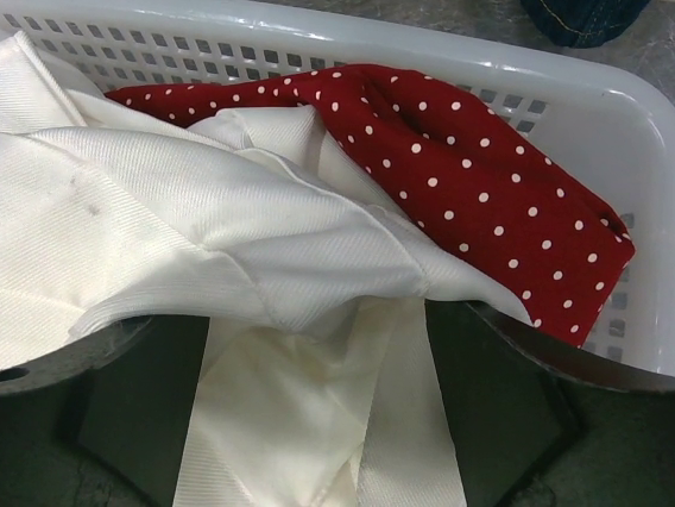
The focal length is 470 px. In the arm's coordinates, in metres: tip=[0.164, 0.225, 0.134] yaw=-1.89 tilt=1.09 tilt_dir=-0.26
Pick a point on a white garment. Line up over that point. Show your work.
White garment: at (183, 210)
Spot straight below the gripper: (317, 287)
Error right in the picture: about -0.031 m
Error up in the picture: about 0.018 m
Picture right, in the arm's axes = (cos(yaw), sin(yaw)) = (cos(-1.89), sin(-1.89)) = (-0.314, -0.949)
Picture up, in the arm's axes = (-sin(yaw), cos(yaw)) = (0.949, -0.314)
Move = error right * picture right + error up * picture up = -0.031 * (-0.314, -0.949) + 0.018 * (0.949, -0.314) = (0.027, 0.024) m
Target = tip + move = (0.164, 0.225) + (0.027, 0.024) = (0.191, 0.249) m
Length of the move = sqrt(0.027^2 + 0.024^2) = 0.036 m
Lined up before the move (within 0.02 m)? 0.036 >= 0.02, so no
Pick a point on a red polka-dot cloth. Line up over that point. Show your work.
Red polka-dot cloth: at (480, 174)
Spot straight below the gripper: (317, 287)
Error right in the picture: about 0.056 m
Error up in the picture: about 0.038 m
Picture right, in the arm's axes = (cos(yaw), sin(yaw)) = (cos(-1.89), sin(-1.89)) = (-0.314, -0.949)
Picture up, in the arm's axes = (-sin(yaw), cos(yaw)) = (0.949, -0.314)
Move = error right * picture right + error up * picture up = 0.056 * (-0.314, -0.949) + 0.038 * (0.949, -0.314) = (0.018, -0.065) m
Target = tip + move = (0.164, 0.225) + (0.018, -0.065) = (0.182, 0.160) m
Length of the move = sqrt(0.018^2 + (-0.065)^2) = 0.067 m
Lined up before the move (within 0.02 m)? 0.067 >= 0.02, so no
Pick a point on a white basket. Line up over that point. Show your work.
White basket: at (658, 174)
Spot straight below the gripper: (317, 287)
Error right in the picture: about 0.123 m
Error up in the picture: about 0.042 m
Picture right, in the arm's axes = (cos(yaw), sin(yaw)) = (cos(-1.89), sin(-1.89)) = (-0.314, -0.949)
Picture up, in the arm's axes = (-sin(yaw), cos(yaw)) = (0.949, -0.314)
Move = error right * picture right + error up * picture up = 0.123 * (-0.314, -0.949) + 0.042 * (0.949, -0.314) = (0.001, -0.130) m
Target = tip + move = (0.164, 0.225) + (0.001, -0.130) = (0.165, 0.095) m
Length of the move = sqrt(0.001^2 + (-0.130)^2) = 0.130 m
Lined up before the move (within 0.02 m)? 0.130 >= 0.02, so no
